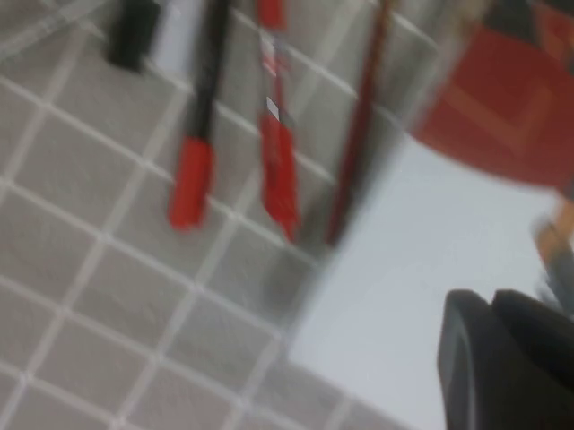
Q1. Please tell me the depth of point column 399, row 137 as seen from the camera.
A1. About 10.2 inches.

Q2. What is the distance between the camera and point column 324, row 125?
A2. About 10.4 inches.

Q3. What depth does the camera see point column 23, row 174 at?
A3. About 9.9 inches.

